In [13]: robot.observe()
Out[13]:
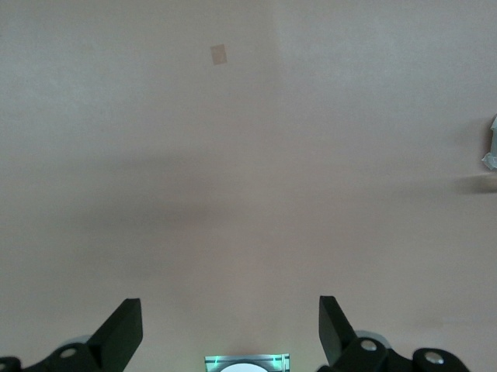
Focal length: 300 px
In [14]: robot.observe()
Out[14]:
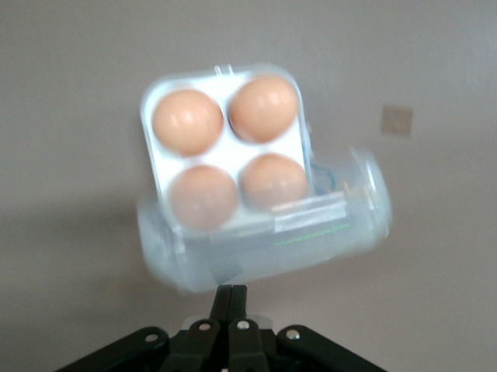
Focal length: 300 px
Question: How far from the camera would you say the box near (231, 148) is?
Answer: 192 mm

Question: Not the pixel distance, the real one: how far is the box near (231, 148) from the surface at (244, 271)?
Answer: 80 mm

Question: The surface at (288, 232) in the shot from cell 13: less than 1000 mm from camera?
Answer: yep

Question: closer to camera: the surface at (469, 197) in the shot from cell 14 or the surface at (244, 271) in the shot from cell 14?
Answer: the surface at (244, 271) in the shot from cell 14

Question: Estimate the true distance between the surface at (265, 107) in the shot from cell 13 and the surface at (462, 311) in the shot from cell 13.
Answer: 598 mm

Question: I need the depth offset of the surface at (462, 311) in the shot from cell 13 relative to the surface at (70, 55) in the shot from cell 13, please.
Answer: 125 mm

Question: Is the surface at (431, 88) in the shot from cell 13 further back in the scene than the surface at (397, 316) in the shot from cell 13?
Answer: nope

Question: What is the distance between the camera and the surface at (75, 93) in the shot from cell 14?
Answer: 198 mm

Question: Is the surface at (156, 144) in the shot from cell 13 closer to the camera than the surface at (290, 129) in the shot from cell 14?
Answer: nope

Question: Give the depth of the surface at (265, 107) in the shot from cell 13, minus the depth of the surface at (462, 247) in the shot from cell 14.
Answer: 247 mm

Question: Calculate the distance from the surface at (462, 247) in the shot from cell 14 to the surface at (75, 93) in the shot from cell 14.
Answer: 349 mm

